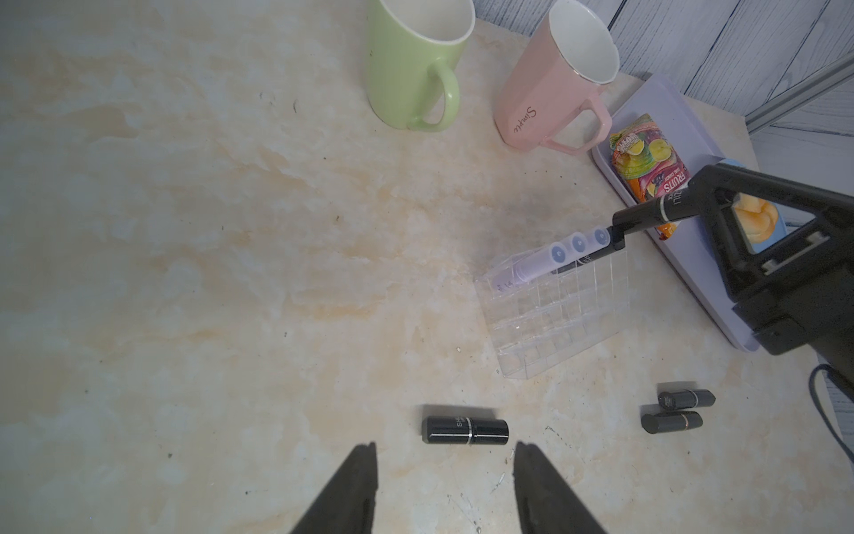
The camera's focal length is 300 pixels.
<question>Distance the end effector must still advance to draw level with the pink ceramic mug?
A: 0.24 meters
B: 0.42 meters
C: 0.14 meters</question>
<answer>A</answer>
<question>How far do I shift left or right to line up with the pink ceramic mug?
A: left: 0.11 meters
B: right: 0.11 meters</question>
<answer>B</answer>
